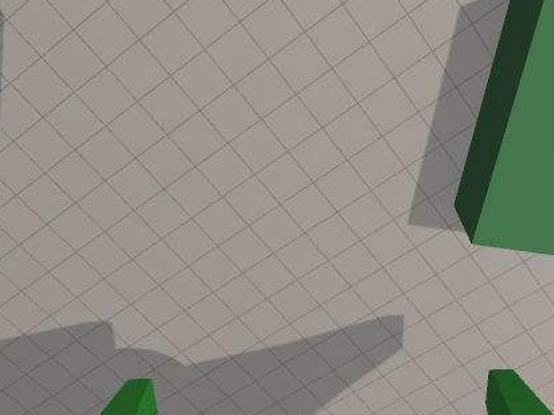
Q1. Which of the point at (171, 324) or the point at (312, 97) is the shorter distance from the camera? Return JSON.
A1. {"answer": "point at (312, 97)"}

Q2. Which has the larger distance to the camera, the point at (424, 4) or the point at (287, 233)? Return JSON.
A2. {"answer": "point at (287, 233)"}

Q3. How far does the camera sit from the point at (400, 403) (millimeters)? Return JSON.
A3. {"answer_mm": 192}

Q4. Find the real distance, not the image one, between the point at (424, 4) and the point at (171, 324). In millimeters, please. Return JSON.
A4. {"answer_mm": 117}

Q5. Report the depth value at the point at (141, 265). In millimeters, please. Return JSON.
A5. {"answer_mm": 173}

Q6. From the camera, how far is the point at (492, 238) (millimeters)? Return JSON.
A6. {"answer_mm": 139}

